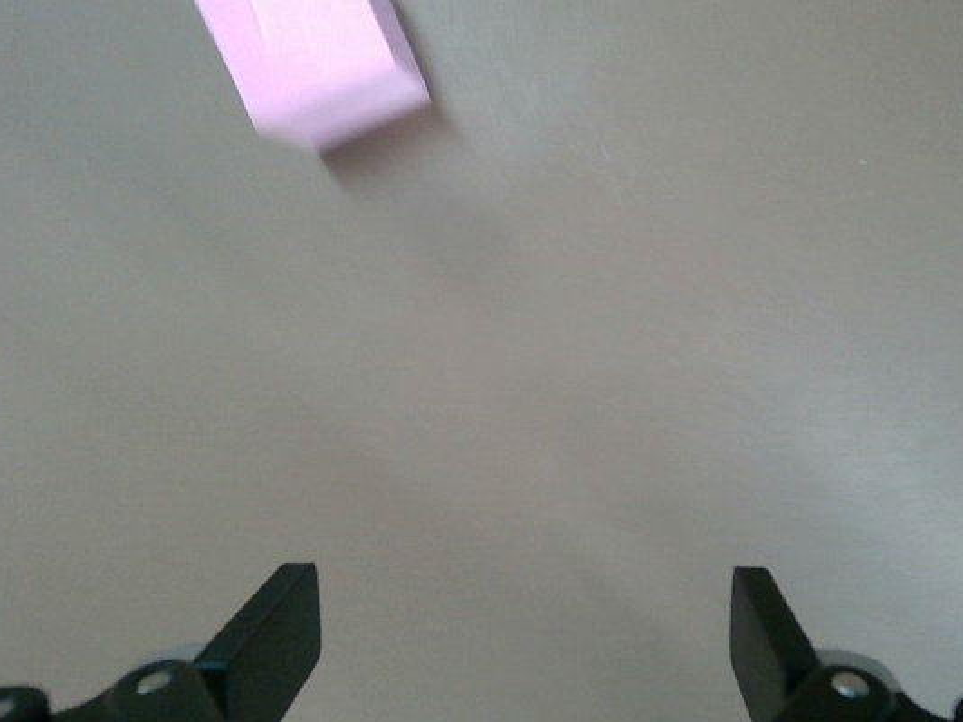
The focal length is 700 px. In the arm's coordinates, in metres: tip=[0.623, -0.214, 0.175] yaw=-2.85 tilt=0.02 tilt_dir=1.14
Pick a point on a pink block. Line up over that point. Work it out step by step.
Pink block: at (299, 15)
Going straight down, the gripper lands at: (552, 430)
Offset right in the image ≈ -0.091 m
Offset up in the image ≈ 0.177 m
Image right, in the arm's axes = (cos(yaw), sin(yaw)) = (cos(-2.85), sin(-2.85)) = (-0.958, -0.287)
Image up, in the arm's axes = (-sin(yaw), cos(yaw)) = (0.287, -0.958)
Move = offset right × image right + offset up × image up = -0.091 × (-0.958, -0.287) + 0.177 × (0.287, -0.958) = (0.138, -0.143) m
New position = tip + move = (0.623, -0.214) + (0.138, -0.143) = (0.761, -0.357) m
Length of the move = √(0.138² + (-0.143)²) = 0.199 m
Already lined up (within 0.02 m)? 0.199 ≥ 0.02, so no
